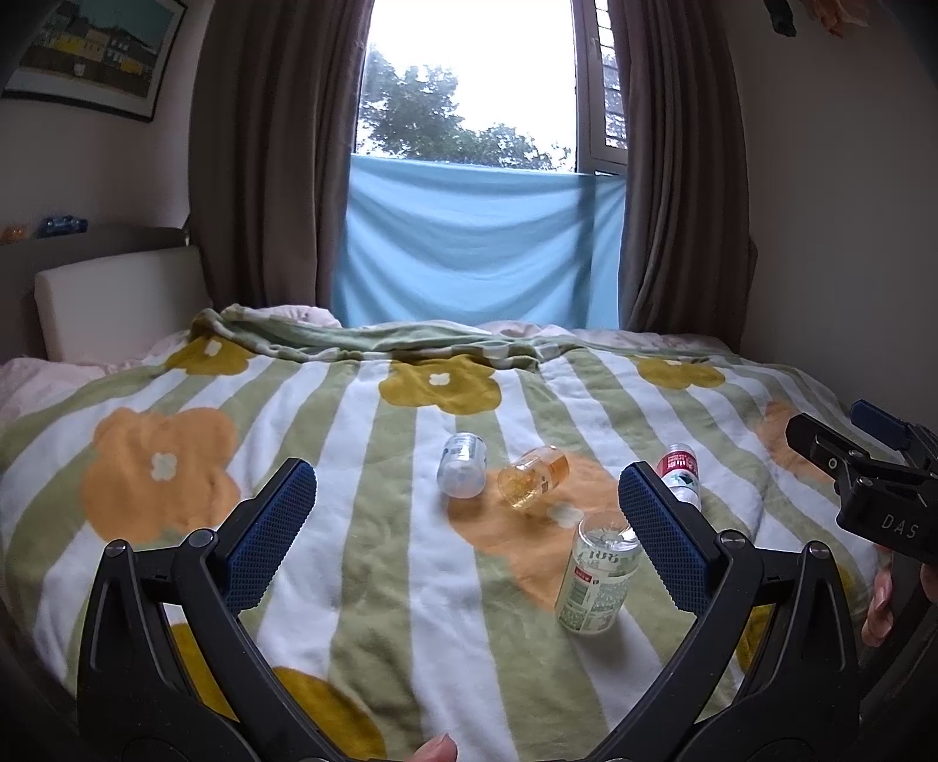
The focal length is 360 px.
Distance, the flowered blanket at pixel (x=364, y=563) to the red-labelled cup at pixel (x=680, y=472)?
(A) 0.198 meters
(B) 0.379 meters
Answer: (B)
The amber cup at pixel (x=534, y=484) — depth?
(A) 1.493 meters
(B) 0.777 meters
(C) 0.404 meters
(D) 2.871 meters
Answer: (C)
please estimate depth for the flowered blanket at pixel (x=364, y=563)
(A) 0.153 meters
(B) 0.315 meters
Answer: (B)
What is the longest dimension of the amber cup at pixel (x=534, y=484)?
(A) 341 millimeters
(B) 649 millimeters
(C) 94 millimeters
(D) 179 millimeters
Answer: (C)
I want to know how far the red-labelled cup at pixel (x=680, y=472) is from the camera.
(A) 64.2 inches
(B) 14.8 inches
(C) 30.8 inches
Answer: (B)
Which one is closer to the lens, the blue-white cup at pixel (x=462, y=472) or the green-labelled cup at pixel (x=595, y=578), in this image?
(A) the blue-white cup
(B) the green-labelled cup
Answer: (B)
